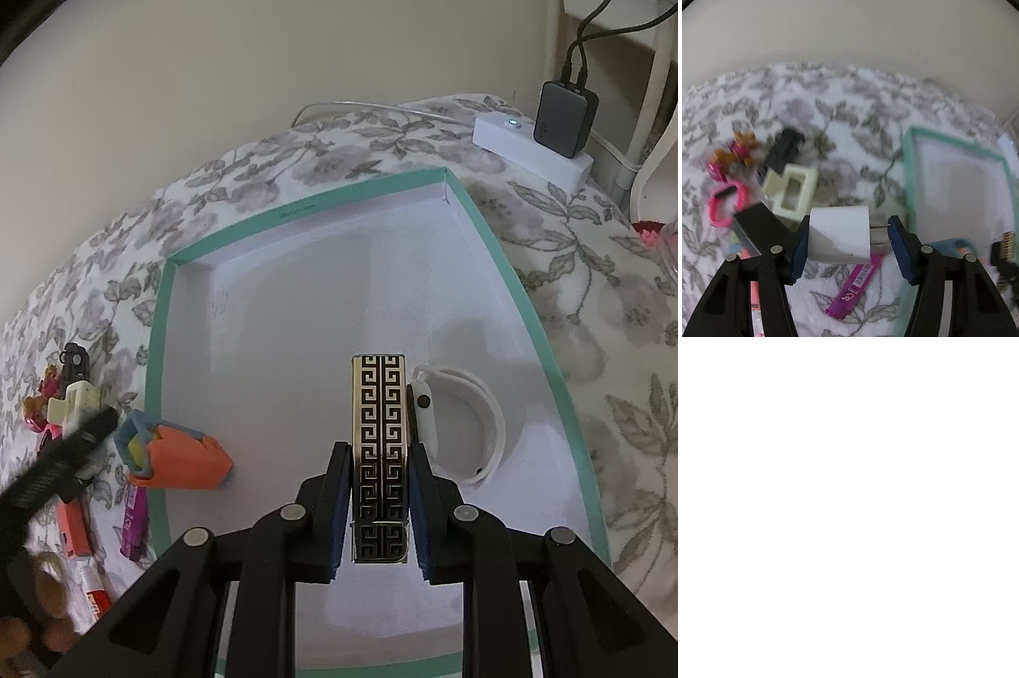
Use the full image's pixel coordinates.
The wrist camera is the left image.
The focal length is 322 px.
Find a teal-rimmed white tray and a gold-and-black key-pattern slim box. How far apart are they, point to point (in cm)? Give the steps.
Teal-rimmed white tray: at (158, 339), depth ≈ 18.8 cm
Gold-and-black key-pattern slim box: at (379, 448), depth ≈ 11.4 cm
Difference across the image ≈ 16.1 cm
Depth difference = 18.8 - 11.4 = 7.4 cm
Total distance = sqrt(difference across the image^2 + depth difference^2) = sqrt(16.1^2 + 7.4^2) = 17.7 cm
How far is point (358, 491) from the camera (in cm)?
11.0
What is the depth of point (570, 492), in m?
0.135
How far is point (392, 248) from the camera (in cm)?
21.0
